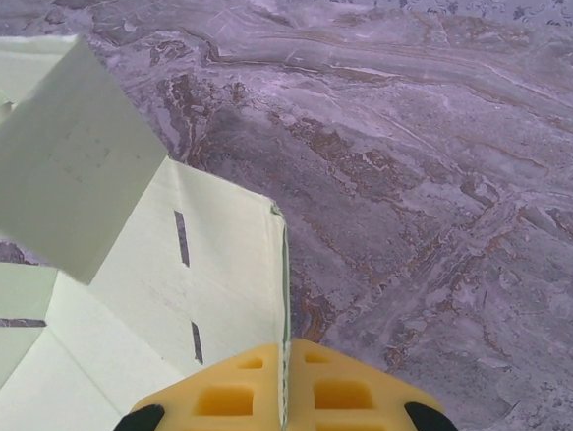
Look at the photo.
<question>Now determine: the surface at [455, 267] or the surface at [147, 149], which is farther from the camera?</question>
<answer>the surface at [455, 267]</answer>
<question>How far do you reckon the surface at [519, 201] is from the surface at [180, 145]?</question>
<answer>about 275 millimeters</answer>
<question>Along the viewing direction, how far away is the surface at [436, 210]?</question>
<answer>about 270 millimeters</answer>
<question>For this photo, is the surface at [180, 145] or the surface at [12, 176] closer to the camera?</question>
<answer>the surface at [12, 176]</answer>
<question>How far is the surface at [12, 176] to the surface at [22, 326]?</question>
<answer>about 209 millimeters</answer>
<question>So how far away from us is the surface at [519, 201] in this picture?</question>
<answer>about 264 millimeters</answer>
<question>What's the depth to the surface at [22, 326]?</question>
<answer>about 235 millimeters</answer>
